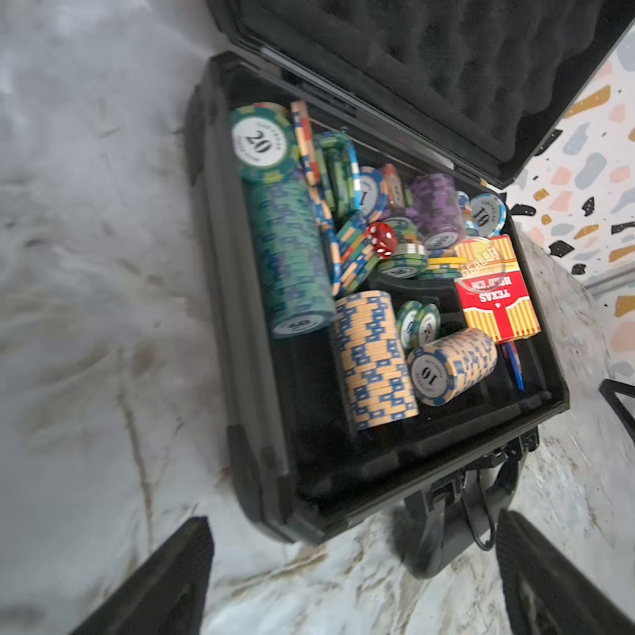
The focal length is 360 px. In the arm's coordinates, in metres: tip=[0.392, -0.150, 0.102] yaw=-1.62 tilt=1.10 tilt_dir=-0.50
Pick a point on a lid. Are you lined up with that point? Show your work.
Lid: pixel (472, 73)
Spot straight below the gripper: (270, 529)
Offset right in the picture: about 0.104 m
Offset up in the picture: about 0.291 m
Picture right, in the arm's axes = (cos(yaw), sin(yaw)) = (cos(-1.62), sin(-1.62)) = (-0.049, -0.999)
Picture up, in the arm's axes = (-sin(yaw), cos(yaw)) = (0.999, -0.049)
Move = offset right * picture right + offset up * picture up = 0.104 * (-0.049, -0.999) + 0.291 * (0.999, -0.049) = (0.286, -0.118) m
New position = tip + move = (0.392, -0.150) + (0.286, -0.118) = (0.678, -0.268) m
Distance to move = sqrt(0.286^2 + (-0.118)^2) = 0.309 m
Lined up (within 0.02 m)? 0.309 >= 0.02, so no
